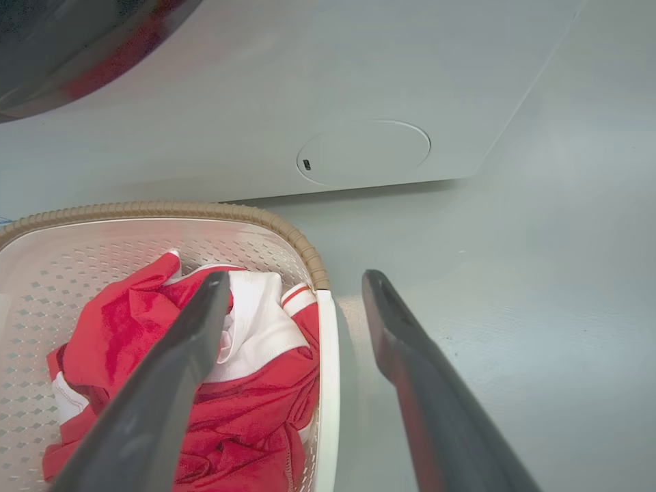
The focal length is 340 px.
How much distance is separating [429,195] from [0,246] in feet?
1.24

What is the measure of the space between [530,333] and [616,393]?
0.08 metres

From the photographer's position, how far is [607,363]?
28.3 centimetres

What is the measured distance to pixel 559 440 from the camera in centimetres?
27.0

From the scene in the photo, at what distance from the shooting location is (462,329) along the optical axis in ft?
1.03

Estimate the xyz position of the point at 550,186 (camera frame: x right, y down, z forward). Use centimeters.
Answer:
(21.5, -5.7, 34.2)

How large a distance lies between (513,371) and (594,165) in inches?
8.48

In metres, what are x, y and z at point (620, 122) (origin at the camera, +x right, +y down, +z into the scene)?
(0.288, -0.122, 0.350)

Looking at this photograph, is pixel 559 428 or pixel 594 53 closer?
pixel 559 428

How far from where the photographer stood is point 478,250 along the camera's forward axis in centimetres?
33.5

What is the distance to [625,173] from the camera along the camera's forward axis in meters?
0.33

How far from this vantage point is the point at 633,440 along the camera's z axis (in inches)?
10.26

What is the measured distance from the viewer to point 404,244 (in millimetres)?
350

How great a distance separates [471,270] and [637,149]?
19.7 cm

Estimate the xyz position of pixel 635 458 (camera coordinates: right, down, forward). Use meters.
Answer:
(0.244, 0.168, 0.256)

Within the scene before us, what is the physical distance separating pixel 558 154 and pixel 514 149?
0.04m

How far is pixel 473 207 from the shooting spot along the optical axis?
0.35 meters

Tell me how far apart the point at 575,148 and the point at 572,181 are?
3.6 cm

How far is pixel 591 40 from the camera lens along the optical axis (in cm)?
38.4
